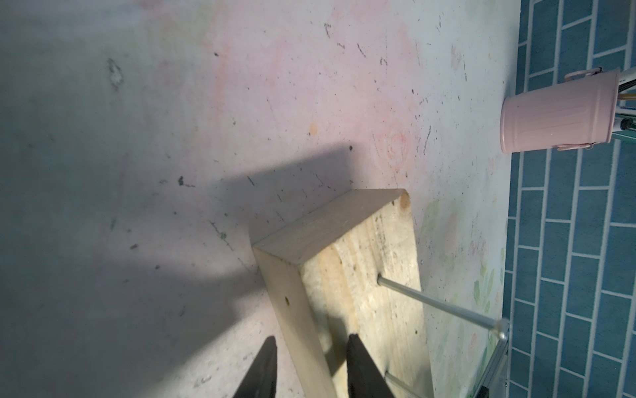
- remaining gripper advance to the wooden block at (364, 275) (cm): 1.3
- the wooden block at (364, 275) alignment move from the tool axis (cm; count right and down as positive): (2.3, -2.1)
